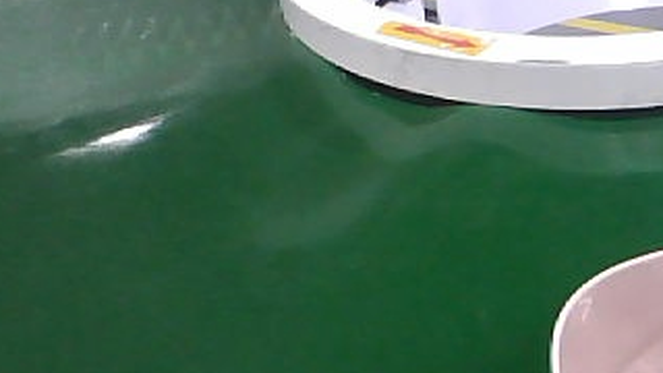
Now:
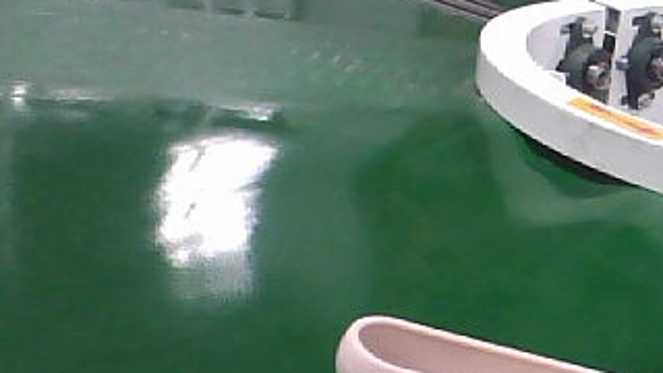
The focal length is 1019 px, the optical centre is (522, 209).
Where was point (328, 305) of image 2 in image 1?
[184, 361]
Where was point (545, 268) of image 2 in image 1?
[395, 238]
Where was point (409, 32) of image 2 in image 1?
out of view
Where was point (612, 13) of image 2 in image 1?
out of view
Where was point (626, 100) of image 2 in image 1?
out of view
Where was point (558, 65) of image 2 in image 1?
out of view
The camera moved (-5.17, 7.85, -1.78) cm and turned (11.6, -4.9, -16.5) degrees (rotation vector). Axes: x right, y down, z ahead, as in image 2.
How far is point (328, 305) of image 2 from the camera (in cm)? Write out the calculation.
Match in image 1: (184, 361)
Lens distortion: small
Without the rotation = (184, 361) rotated by (-11.6, 4.9, 16.5) degrees = (206, 477)
Parallax in y = 477 − 305 = 172 px
Pixels from centre = 477 − 209 = 268 px
Depth = (focal length × move down − pixels from centre × move ahead) / parallax = (1019 × 7.85 − 268 × (-1.78)) / 172 = (7999.15 − (-477.04)) / 172 = 8476.19 / 172 = 49.3 cm
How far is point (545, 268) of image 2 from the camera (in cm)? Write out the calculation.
Match in image 1: (395, 238)
Lens distortion: small
Without the rotation = (395, 238) rotated by (-11.6, 4.9, 16.5) degrees = (447, 419)
Parallax in y = 419 − 268 = 151 px
Pixels from centre = 419 − 209 = 210 px
Depth = (focal length × move down − pixels from centre × move ahead) / parallax = (1019 × 7.85 − 210 × (-1.78)) / 151 = (7999.15 − (-373.8)) / 151 = 8372.95 / 151 = 55.5 cm
